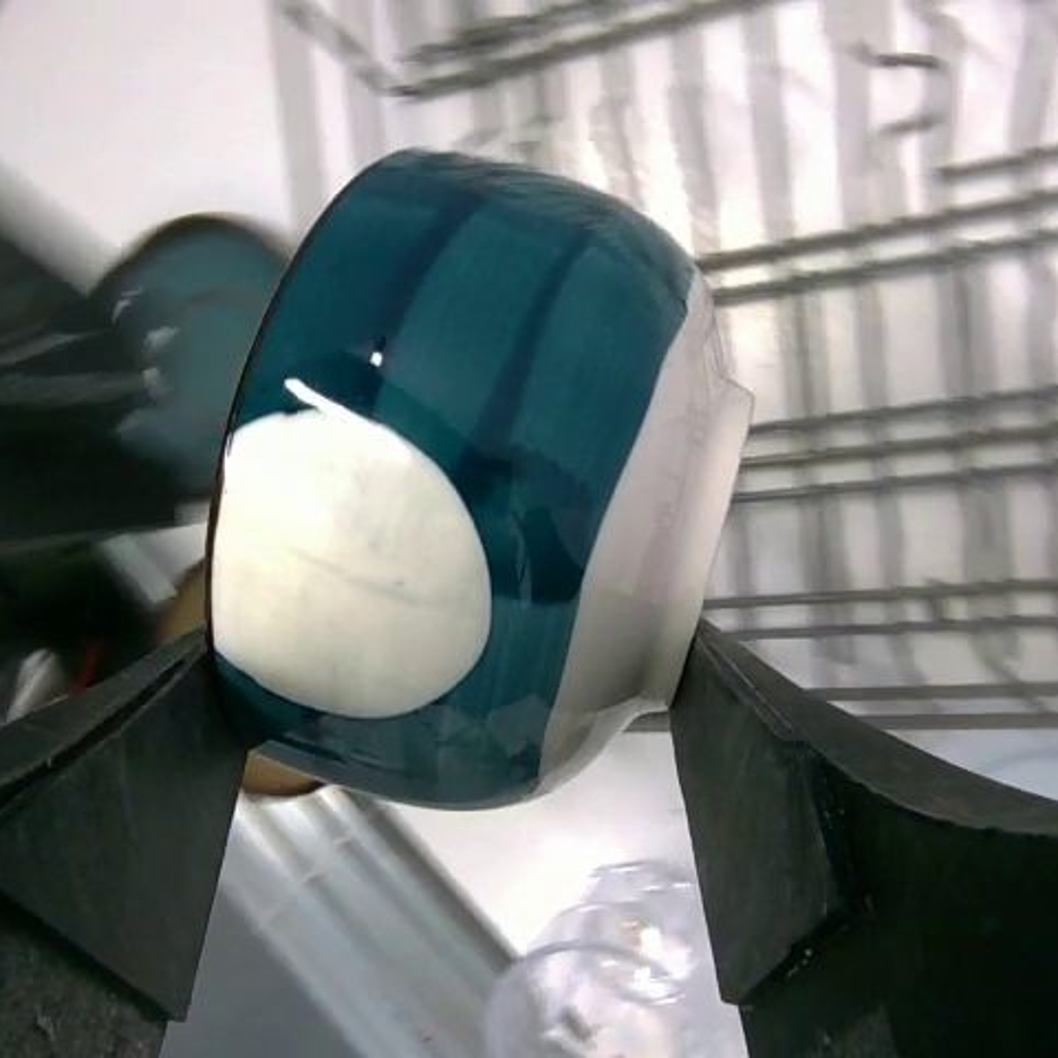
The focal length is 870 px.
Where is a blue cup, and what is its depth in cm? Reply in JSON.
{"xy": [490, 417], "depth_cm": 10.6}
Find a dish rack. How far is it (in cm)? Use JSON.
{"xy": [922, 192], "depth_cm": 32.9}
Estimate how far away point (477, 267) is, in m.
0.11
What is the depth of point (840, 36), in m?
0.34
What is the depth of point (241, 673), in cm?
12.0
